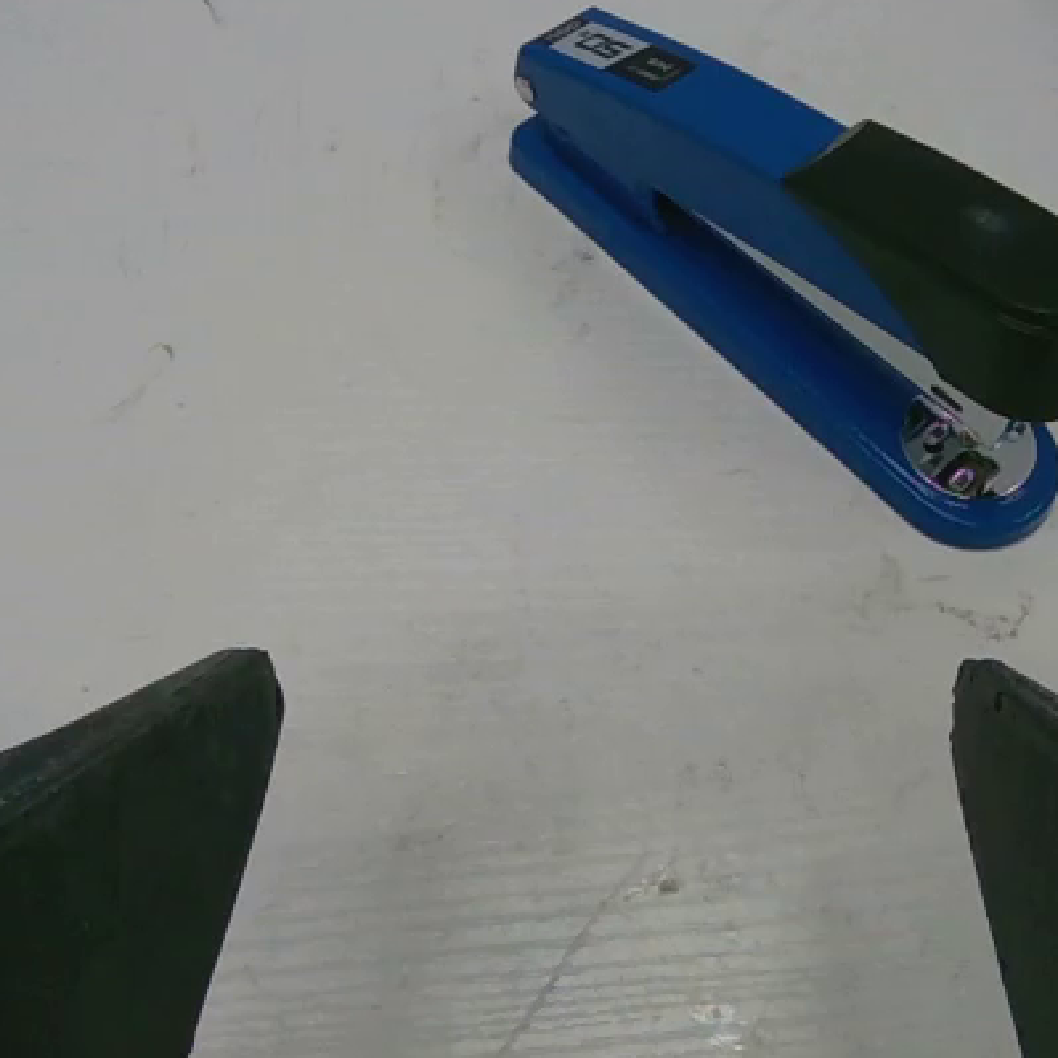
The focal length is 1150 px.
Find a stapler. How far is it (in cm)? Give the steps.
Position in the image: (701, 173)
Endpoints: (737, 364), (872, 123)
Size in the image = sqrt((872 - 737)**2 + (364 - 123)**2) = 276 px
Real size ~ 5.7 cm
Distance = focal length * real size / size in the image = 1150 * 5.7 / 276 = 23.8 cm
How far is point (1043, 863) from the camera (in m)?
0.114
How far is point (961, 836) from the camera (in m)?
0.207
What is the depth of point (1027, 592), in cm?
23.1
